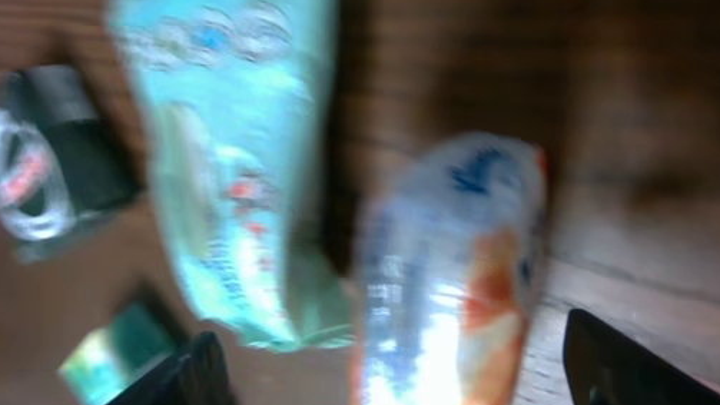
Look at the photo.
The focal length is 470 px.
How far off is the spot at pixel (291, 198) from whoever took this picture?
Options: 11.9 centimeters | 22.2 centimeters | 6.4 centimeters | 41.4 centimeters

11.9 centimeters

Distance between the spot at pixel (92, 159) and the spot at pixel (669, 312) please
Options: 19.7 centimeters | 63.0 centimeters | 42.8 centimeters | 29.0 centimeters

19.7 centimeters

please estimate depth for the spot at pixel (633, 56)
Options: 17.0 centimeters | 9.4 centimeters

9.4 centimeters

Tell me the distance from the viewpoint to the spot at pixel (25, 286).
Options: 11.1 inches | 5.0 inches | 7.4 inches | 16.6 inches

11.1 inches

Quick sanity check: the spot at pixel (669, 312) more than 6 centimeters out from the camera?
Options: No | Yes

Yes

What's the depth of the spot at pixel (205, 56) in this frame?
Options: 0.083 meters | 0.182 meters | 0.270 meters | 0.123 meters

0.123 meters

